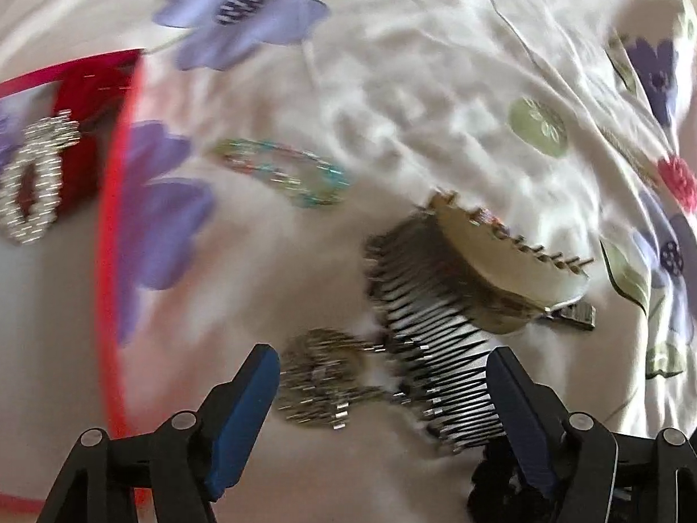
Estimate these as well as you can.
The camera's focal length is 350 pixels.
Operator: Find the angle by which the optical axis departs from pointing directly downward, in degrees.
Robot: 25 degrees
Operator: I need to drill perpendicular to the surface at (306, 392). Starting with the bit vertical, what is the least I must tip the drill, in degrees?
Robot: 4 degrees
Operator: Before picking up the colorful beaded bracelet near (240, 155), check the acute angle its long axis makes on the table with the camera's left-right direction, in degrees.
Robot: 28 degrees
